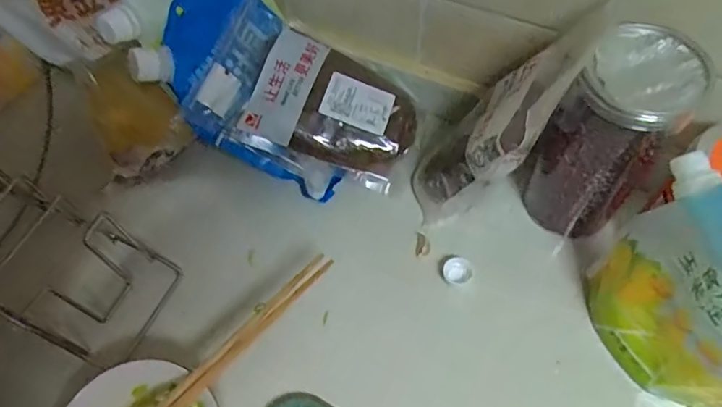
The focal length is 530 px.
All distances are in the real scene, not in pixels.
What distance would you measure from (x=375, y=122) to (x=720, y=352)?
31.5 centimetres

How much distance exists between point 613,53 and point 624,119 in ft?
0.15

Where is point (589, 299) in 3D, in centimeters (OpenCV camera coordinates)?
(19.8, 8.3, 45.8)

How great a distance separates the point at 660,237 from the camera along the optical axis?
0.37m

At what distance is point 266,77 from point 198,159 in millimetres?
121

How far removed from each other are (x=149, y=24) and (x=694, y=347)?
0.49 meters

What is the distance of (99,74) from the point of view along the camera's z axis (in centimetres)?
47.7

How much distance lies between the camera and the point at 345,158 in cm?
49.0

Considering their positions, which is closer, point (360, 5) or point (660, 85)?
point (660, 85)

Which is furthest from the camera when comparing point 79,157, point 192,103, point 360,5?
point 360,5

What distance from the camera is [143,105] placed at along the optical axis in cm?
50.5

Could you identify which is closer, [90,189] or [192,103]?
[192,103]

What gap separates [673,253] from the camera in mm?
359

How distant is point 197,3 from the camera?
0.48 m

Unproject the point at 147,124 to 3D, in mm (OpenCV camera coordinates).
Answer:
(-208, -77, 517)

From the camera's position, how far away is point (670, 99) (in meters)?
0.35

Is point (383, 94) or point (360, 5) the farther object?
point (360, 5)

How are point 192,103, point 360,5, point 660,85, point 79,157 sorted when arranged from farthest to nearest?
point 360,5 > point 79,157 > point 192,103 > point 660,85

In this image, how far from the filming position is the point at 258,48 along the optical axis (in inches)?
20.72

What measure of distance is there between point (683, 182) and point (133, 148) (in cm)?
46.7

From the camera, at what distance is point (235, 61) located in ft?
1.63

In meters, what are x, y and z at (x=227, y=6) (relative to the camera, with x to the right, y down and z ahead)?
(-0.128, -0.189, 0.509)

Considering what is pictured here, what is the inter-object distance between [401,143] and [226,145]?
0.16m
